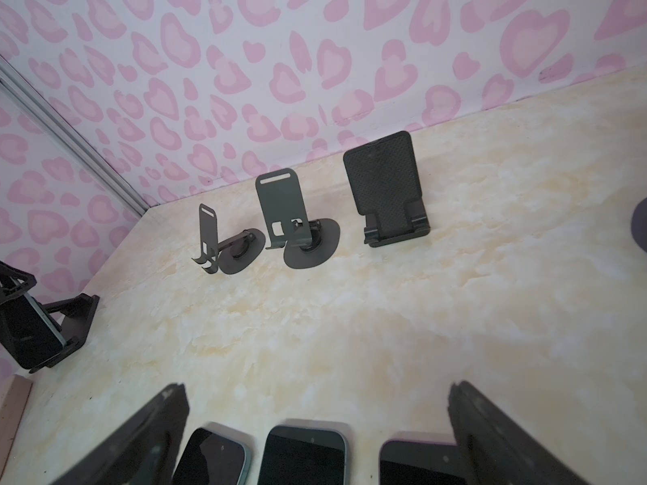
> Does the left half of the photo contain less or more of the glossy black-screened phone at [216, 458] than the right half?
more
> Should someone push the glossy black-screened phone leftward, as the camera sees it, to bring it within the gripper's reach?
no
